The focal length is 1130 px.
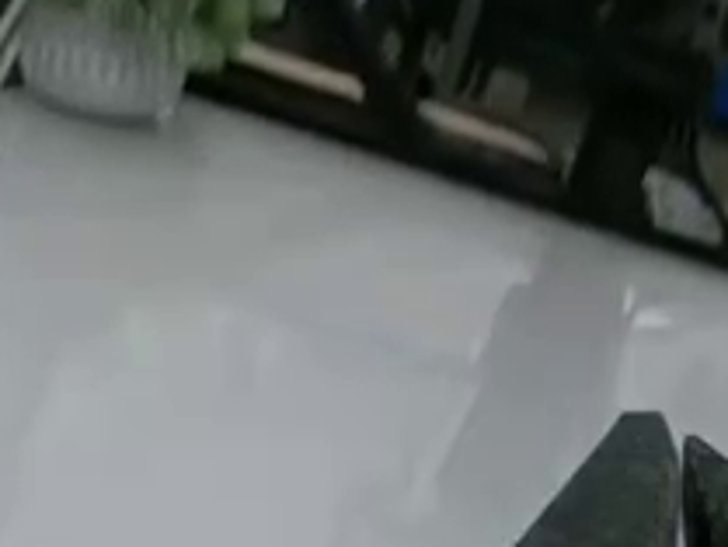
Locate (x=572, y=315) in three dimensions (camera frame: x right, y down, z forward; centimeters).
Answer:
(11.4, 2.3, 60.6)

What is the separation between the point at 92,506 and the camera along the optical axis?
36.7 centimetres

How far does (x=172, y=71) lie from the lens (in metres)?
0.670

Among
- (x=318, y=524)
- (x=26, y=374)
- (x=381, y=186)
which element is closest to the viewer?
(x=318, y=524)

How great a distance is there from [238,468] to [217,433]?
0.020 metres

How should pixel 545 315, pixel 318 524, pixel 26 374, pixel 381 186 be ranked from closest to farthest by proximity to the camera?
pixel 318 524
pixel 26 374
pixel 545 315
pixel 381 186

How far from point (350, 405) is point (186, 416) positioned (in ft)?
0.222

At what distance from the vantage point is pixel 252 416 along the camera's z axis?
43.5 cm

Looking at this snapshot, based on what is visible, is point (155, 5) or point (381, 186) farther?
point (381, 186)

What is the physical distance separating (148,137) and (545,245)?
0.243 metres

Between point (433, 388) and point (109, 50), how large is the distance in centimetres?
28.9

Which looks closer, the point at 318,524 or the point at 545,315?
the point at 318,524

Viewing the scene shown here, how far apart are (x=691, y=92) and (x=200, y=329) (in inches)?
14.67

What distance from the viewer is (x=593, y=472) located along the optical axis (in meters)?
0.090

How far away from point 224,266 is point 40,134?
0.156m

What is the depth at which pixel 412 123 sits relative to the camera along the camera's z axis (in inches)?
30.04

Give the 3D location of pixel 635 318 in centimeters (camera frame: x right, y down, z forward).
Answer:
(15.4, 2.6, 62.6)

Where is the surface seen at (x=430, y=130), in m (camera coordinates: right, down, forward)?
(0.047, -0.096, 0.766)

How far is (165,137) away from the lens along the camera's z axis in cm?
69.4

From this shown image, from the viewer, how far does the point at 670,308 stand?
2.134ft

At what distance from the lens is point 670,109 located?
71.4cm

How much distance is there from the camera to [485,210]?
72.4cm

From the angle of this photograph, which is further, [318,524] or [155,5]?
[155,5]
